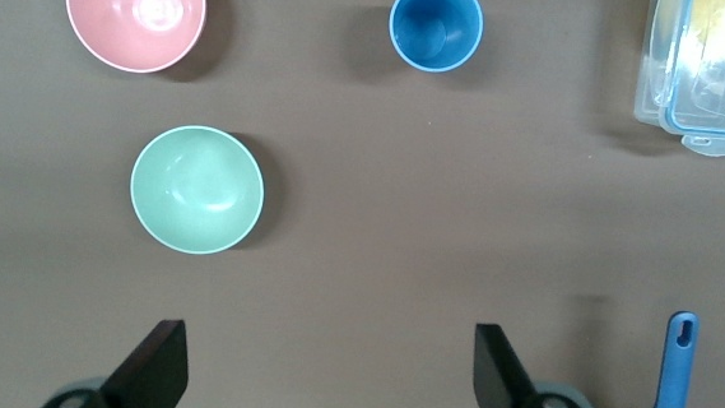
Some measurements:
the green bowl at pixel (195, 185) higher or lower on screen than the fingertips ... higher
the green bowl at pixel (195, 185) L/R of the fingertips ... left
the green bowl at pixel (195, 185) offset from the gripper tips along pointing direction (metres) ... 0.397
